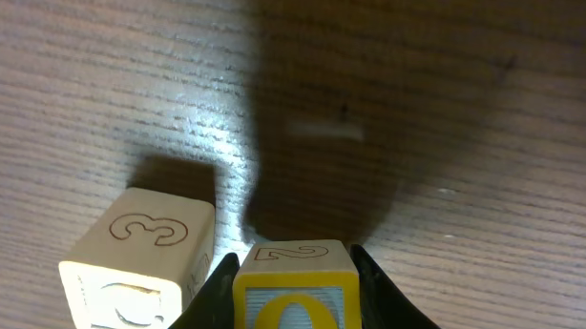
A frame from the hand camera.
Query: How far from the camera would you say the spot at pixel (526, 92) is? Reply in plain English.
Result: I'd estimate 0.074 meters.
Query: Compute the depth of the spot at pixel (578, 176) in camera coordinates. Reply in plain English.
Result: Around 0.084 meters.
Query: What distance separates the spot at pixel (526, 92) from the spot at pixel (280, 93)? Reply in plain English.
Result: 0.059 meters
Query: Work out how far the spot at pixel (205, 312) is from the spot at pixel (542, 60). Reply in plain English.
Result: Somewhere around 0.091 meters.
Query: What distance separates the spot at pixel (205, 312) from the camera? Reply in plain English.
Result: 0.061 meters.
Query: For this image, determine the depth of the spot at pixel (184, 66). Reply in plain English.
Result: Somewhere near 0.076 meters.
